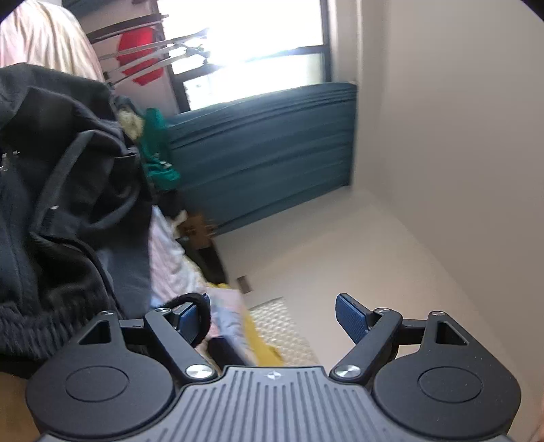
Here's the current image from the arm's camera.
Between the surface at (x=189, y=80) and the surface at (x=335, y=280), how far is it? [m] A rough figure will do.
2.1
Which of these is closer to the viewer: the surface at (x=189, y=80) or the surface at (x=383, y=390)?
surface at (x=383, y=390)
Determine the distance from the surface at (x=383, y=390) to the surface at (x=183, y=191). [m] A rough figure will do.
2.3
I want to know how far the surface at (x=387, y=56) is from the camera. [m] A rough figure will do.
1.6
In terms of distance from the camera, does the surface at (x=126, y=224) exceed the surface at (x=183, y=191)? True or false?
false
